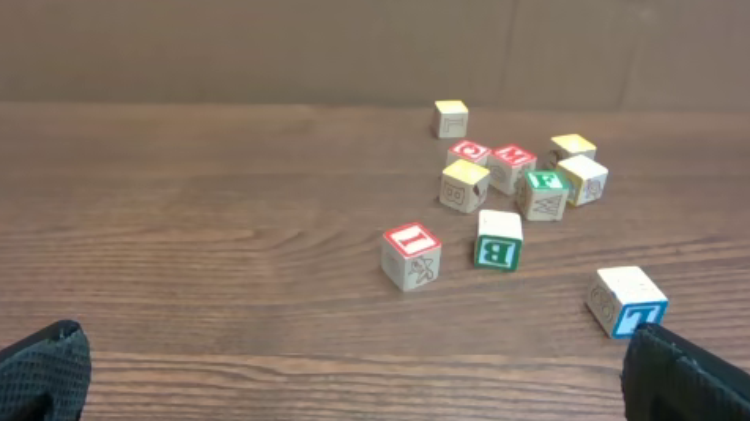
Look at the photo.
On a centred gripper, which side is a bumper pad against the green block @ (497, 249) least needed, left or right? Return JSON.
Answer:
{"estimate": "left"}
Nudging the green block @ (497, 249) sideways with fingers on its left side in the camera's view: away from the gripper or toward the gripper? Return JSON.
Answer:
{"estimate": "away from the gripper"}
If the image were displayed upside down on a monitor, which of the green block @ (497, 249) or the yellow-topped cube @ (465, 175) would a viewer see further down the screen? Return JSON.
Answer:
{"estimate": "the yellow-topped cube"}
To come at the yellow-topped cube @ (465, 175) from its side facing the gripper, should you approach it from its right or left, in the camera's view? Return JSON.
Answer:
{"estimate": "left"}
